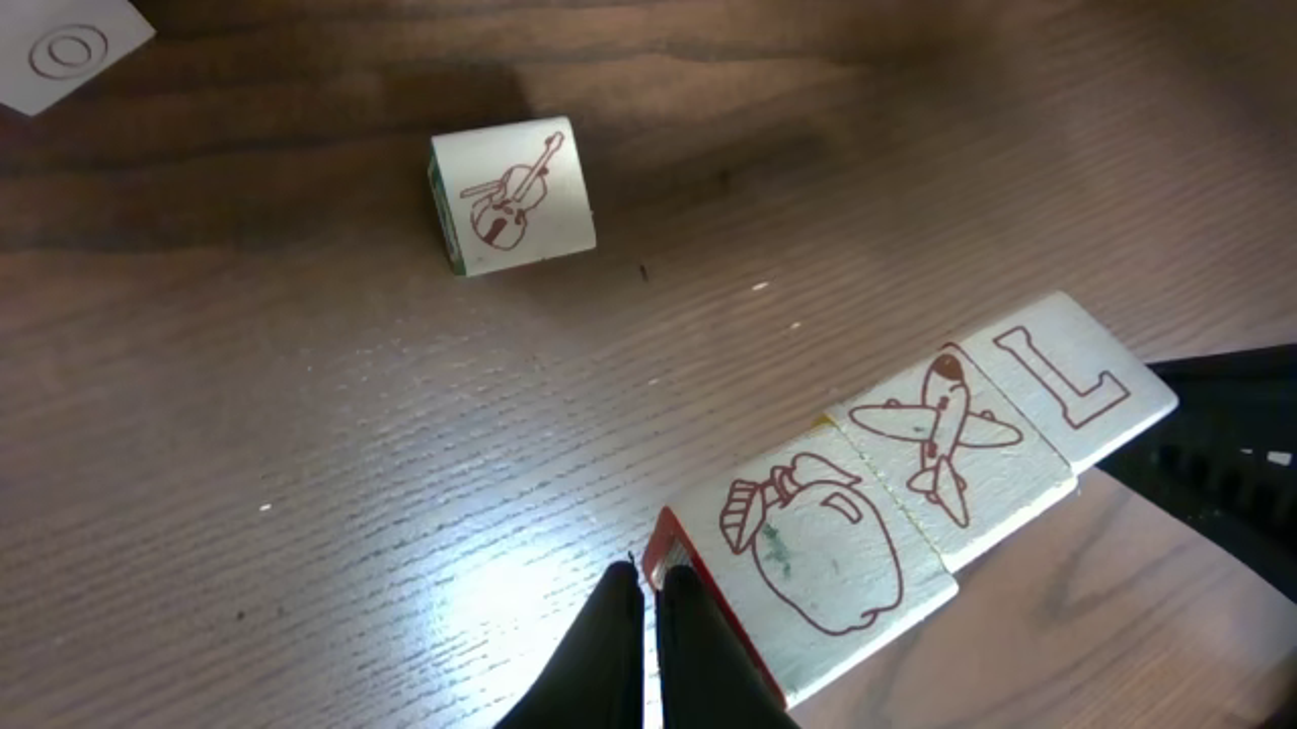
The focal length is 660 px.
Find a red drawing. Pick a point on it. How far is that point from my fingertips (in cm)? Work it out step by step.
Where the fingertips would meet: pixel (646, 598), depth ≈ 9.5 cm
Red drawing: pixel (799, 519), depth ≈ 9.0 cm
Forward = object depth − fingertip depth = 9.0 − 9.5 = -0.5 cm
Right of the fingertips ≈ 2.1 cm
Down from the fingertips ≈ -1.3 cm
Distance = √(forward² + right² + down²) = √((-0.5)² + 2.1² + (-1.3)²) = 2.5 cm
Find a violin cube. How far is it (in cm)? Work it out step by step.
Position in the image: (507, 181)
Edges: (495, 129), (525, 261)
Size in the image = √((525 − 495)² + (261 − 129)²) = 135 px
Actual size ≈ 2.8 cm
Depth = focal length × actual size / size in the image = 660 × 2.8 / 135 = 13.7 cm
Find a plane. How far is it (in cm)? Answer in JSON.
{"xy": [939, 424], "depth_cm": 10.2}
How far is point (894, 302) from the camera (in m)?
0.22
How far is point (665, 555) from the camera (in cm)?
9.6
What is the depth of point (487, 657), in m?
0.18
